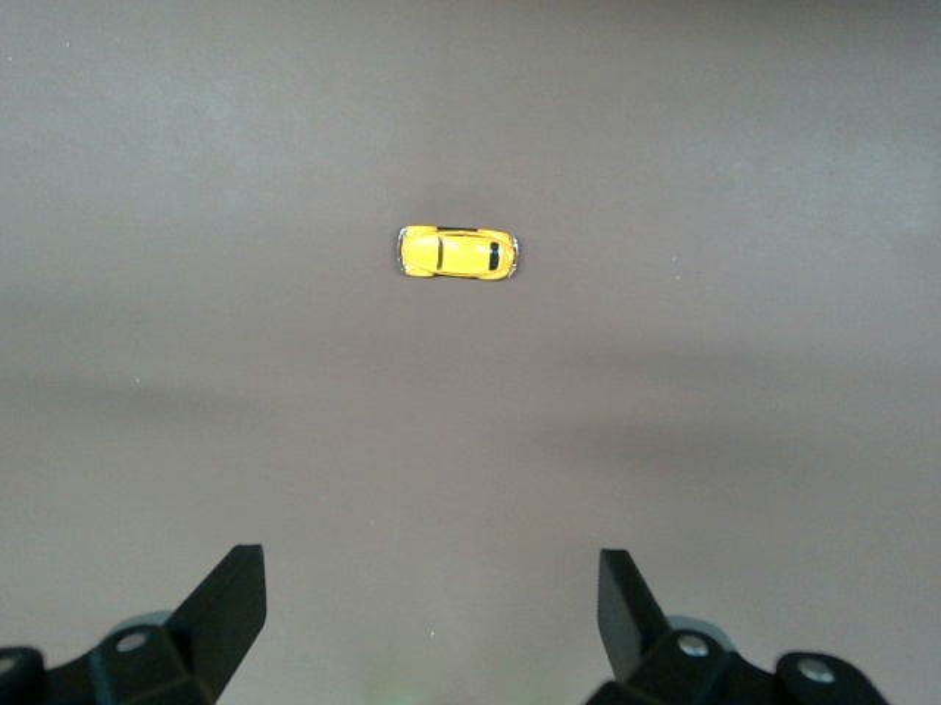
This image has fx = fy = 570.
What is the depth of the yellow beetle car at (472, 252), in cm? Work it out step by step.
Actual size: about 11.1 cm
Opposite edges: (397, 249), (517, 255)
Apparent size = sqrt((517 - 397)^2 + (255 - 249)^2) = 120 px
Distance = focal length * actual size / apparent size = 570 * 11.1 / 120 = 52.7 cm
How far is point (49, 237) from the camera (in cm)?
54.0
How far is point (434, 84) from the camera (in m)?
0.512
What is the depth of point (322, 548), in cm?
61.5
